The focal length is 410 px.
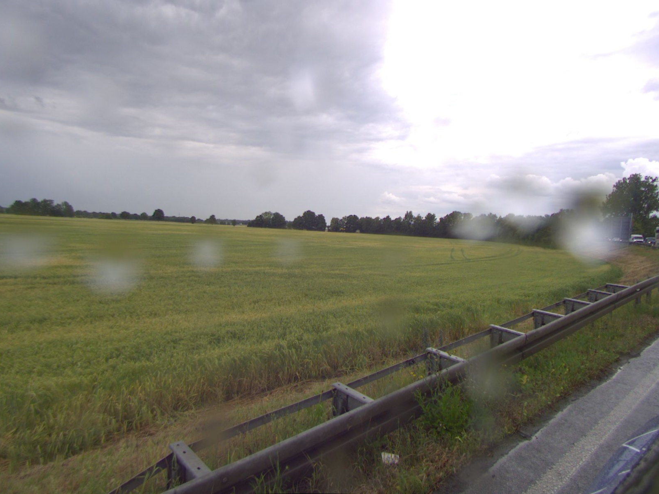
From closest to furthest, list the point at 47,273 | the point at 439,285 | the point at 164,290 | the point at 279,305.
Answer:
the point at 279,305 < the point at 164,290 < the point at 47,273 < the point at 439,285

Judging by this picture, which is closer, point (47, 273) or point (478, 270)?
point (47, 273)

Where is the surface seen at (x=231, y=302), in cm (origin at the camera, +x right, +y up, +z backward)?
(-302, -166, -1250)

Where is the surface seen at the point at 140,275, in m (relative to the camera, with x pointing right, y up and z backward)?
(-8.28, -1.19, -17.49)

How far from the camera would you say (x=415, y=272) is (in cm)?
2599

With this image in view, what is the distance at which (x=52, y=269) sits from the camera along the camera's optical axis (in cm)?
1768

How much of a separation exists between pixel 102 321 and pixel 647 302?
1225 centimetres

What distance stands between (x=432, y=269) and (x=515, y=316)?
56.4ft

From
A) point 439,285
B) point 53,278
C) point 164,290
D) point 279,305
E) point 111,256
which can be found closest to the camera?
point 279,305

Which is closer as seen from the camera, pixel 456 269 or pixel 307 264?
pixel 307 264

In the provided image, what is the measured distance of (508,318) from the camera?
1245 cm

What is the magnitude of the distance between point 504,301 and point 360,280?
7263mm

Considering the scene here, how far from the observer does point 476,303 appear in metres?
14.5

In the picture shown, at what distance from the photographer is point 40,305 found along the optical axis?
10.5 meters

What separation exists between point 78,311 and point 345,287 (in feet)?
33.2

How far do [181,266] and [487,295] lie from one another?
16124mm

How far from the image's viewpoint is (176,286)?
15053 mm

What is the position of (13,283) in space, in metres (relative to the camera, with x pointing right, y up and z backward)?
(-11.33, -1.26, -14.10)

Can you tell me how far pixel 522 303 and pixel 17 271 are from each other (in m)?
19.9

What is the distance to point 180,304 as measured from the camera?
1168 centimetres

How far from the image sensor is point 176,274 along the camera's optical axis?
1877 cm

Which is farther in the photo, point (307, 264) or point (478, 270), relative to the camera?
point (478, 270)

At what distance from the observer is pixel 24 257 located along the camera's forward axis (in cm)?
2284
